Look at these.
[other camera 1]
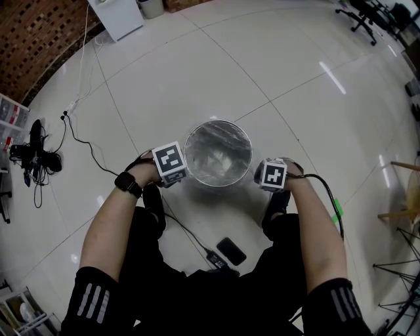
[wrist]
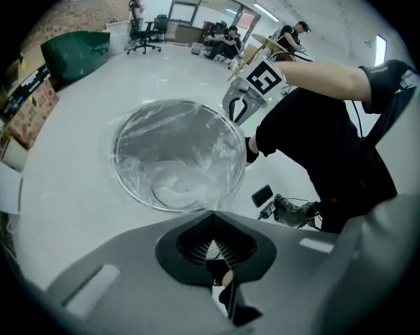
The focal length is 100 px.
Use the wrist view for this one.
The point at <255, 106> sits twenty-one centimetres from the camera.
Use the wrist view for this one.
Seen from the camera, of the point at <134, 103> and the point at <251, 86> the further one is the point at <134, 103>.
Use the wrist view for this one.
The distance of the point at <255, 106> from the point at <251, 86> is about six centimetres.
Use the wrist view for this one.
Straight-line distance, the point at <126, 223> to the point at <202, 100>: ninety-one centimetres.
